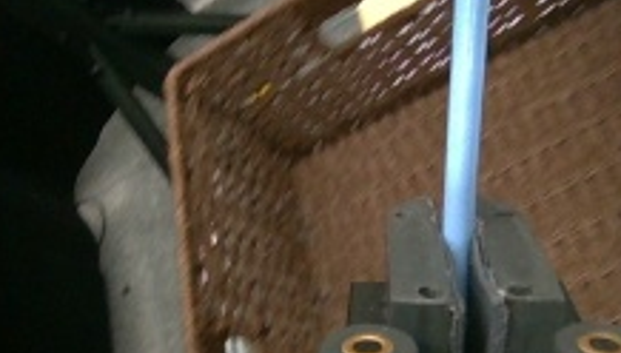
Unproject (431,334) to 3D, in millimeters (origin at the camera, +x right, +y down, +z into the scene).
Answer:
(16, 20, 77)

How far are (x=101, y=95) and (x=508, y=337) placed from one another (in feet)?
4.540

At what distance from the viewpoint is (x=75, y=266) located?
1.117 metres

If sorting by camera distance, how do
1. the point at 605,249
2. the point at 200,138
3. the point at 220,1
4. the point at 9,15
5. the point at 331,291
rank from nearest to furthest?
the point at 605,249, the point at 200,138, the point at 331,291, the point at 9,15, the point at 220,1

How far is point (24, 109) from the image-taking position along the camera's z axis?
1.248 metres

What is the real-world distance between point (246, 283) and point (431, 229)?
0.823 feet

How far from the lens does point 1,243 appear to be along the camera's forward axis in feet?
3.323

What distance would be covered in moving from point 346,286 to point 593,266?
5.88 inches

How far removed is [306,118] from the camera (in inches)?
16.20

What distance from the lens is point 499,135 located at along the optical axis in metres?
0.359

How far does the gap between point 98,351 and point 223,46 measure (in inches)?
32.45

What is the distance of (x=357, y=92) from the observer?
1.306 ft

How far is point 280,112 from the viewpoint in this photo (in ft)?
1.320

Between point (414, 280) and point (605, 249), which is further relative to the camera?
point (605, 249)

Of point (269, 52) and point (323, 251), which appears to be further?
point (323, 251)

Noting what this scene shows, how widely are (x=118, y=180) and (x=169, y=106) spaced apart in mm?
977

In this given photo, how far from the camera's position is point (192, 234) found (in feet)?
1.041

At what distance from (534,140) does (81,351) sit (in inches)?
34.31

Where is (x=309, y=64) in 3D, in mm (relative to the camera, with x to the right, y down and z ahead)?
(0, -66, 372)

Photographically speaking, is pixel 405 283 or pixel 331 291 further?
pixel 331 291

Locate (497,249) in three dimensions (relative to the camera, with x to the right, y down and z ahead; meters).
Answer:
(0.027, 0.011, 0.088)

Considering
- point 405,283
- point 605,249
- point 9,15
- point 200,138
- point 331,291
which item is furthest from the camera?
point 9,15

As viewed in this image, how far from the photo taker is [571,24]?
35.7 centimetres
